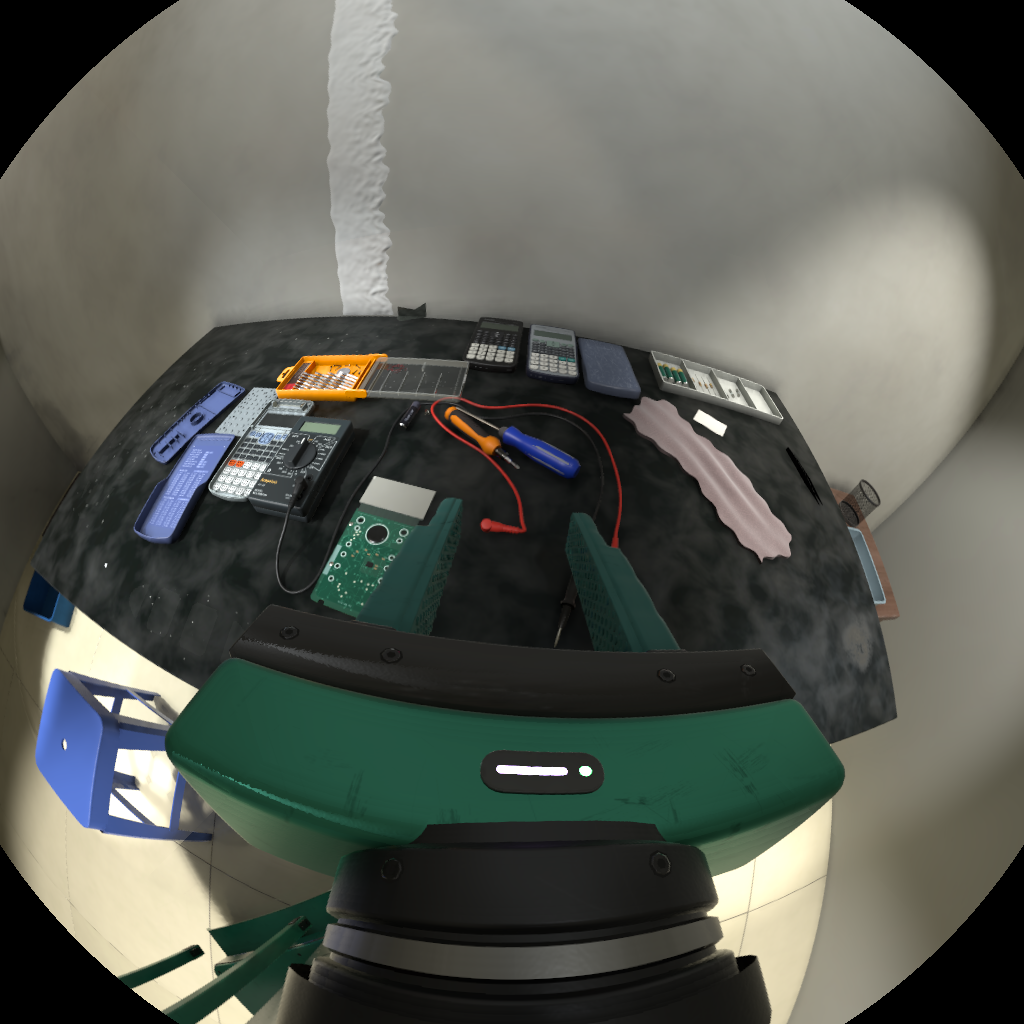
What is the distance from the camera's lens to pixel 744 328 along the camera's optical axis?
1.626 feet

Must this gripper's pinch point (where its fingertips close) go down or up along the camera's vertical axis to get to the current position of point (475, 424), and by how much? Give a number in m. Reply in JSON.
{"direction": "up", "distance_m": 0.099}

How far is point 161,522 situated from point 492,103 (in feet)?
2.17

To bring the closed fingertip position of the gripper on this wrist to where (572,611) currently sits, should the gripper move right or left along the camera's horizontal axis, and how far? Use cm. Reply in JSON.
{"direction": "right", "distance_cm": 4.6}

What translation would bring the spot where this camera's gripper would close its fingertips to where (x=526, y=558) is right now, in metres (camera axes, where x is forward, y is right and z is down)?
(0.101, 0.010, 0.032)

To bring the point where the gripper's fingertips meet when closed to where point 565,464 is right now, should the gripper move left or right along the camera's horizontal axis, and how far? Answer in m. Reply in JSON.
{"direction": "right", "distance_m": 0.050}

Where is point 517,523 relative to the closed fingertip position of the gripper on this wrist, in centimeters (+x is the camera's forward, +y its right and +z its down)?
(12.1, 0.3, 0.3)

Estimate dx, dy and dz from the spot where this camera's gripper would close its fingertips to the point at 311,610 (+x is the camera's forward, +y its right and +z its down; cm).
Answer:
(5.0, -16.3, 7.1)

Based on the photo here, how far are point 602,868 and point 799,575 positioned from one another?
0.44m

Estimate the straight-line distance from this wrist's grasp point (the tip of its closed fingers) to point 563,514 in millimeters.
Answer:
140

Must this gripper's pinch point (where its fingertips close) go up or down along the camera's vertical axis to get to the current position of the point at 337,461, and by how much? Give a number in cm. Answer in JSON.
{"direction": "up", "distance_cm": 5.8}

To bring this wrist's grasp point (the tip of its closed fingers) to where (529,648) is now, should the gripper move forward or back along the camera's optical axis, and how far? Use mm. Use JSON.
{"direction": "back", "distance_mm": 132}

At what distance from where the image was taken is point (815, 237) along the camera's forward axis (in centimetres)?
32.3

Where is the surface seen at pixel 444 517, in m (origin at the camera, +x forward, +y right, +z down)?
(0.171, -0.032, 0.003)

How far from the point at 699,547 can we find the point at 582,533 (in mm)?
221

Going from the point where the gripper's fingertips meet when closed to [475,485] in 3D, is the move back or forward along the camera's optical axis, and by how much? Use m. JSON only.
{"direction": "forward", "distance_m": 0.142}

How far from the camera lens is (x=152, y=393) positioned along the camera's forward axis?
1.347 ft

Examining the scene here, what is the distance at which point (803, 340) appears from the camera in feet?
1.56

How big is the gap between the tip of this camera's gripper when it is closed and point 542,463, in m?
0.17

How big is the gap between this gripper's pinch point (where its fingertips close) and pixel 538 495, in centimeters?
14.7
